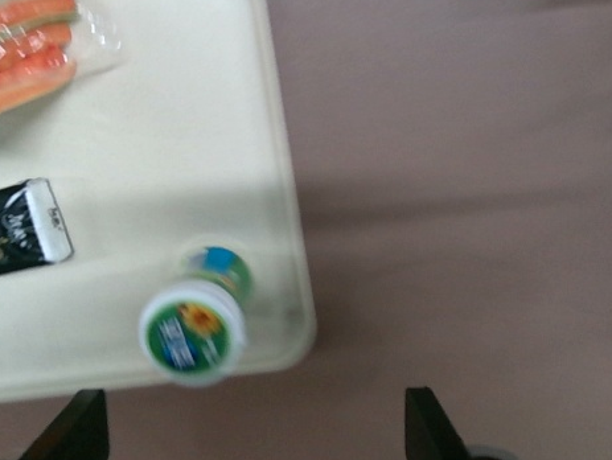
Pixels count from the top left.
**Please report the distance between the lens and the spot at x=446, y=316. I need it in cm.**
35.3

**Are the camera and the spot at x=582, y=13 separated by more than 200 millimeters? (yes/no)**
yes

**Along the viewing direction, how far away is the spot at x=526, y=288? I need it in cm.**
34.7

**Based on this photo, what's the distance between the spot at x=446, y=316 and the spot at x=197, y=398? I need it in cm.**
18.8

